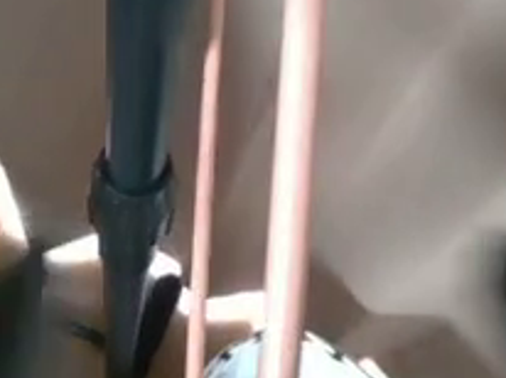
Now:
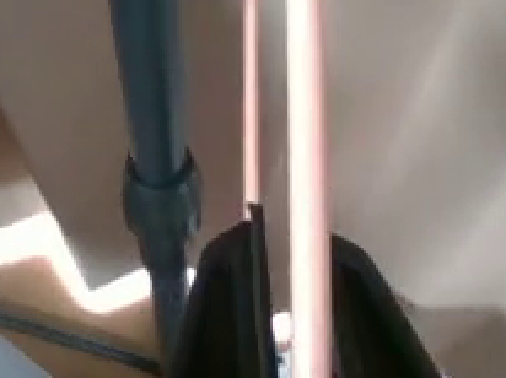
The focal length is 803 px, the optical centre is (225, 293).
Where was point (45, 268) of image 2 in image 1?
out of view
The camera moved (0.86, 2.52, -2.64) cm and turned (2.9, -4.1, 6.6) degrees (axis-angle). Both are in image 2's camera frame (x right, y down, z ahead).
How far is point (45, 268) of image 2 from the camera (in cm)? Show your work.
In image 1: out of view, so can't triangulate
Estimated depth ≈ 115.4 cm
